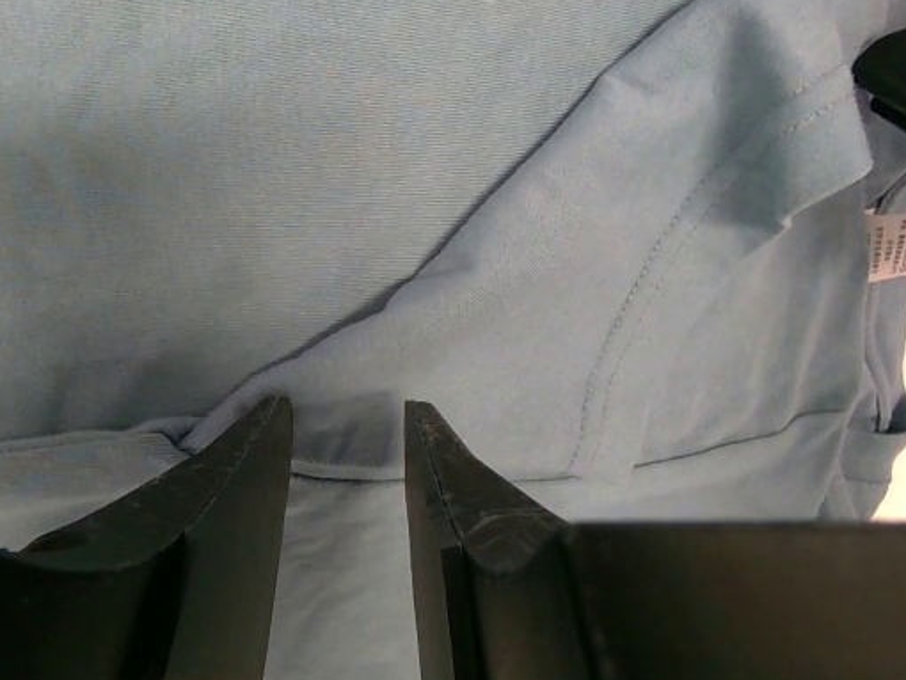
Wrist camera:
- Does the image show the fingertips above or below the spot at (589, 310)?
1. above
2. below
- 2. below
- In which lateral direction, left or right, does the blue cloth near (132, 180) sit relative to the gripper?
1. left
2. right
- 1. left
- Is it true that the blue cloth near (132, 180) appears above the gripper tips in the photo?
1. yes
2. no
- 1. yes
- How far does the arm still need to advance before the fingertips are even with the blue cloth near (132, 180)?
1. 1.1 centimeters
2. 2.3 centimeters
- 2. 2.3 centimeters
